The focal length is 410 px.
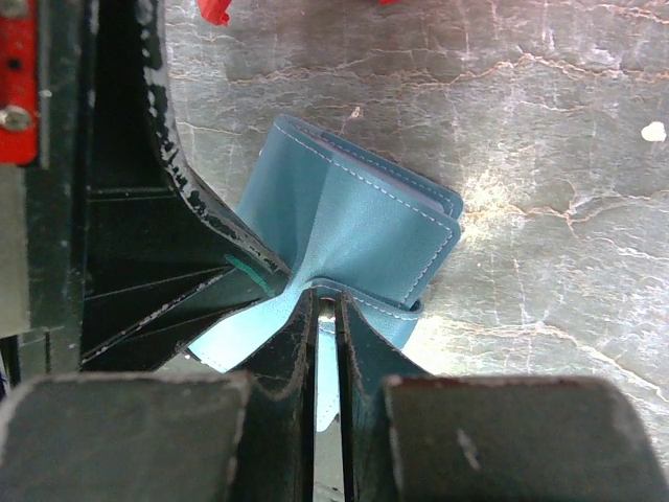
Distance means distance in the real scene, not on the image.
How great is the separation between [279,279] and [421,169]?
0.066m

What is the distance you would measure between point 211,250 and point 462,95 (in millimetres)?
100

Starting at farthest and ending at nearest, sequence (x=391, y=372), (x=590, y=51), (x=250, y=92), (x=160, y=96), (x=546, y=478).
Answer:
(x=250, y=92), (x=590, y=51), (x=391, y=372), (x=160, y=96), (x=546, y=478)

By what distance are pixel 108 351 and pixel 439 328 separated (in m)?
0.120

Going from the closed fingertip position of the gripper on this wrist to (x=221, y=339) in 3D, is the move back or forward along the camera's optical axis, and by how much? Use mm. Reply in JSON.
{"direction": "forward", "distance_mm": 24}

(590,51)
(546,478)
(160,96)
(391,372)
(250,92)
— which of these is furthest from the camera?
(250,92)

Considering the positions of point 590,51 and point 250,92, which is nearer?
point 590,51

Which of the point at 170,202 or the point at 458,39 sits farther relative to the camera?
the point at 458,39

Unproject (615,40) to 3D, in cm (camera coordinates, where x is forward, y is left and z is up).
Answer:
(12.8, -8.9, 6.7)

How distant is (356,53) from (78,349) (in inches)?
4.93

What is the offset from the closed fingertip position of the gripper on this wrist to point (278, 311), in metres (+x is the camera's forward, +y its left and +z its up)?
(0.012, 0.019, -0.005)

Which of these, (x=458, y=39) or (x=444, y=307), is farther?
(x=444, y=307)

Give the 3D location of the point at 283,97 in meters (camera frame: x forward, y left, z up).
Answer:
(0.154, 0.018, 0.058)

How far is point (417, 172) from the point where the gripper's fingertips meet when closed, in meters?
0.058

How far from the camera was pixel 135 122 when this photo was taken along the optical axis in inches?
2.48

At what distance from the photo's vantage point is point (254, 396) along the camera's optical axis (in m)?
0.034

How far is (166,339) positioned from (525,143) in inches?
5.23

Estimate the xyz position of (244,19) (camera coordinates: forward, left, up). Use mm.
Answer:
(149, 33, 86)

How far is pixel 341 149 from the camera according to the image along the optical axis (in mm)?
151

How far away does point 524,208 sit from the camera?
0.147 metres

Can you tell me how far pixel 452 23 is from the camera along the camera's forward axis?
13.6 cm

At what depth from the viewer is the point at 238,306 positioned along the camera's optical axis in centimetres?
13.9

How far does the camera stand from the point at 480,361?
0.548 ft

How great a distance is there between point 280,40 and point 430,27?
5.3cm

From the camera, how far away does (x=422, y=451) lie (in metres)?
0.030

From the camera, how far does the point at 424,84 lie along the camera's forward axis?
0.469 feet

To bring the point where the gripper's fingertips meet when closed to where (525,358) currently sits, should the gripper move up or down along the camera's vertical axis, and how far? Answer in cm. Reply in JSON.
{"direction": "down", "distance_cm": 2.5}
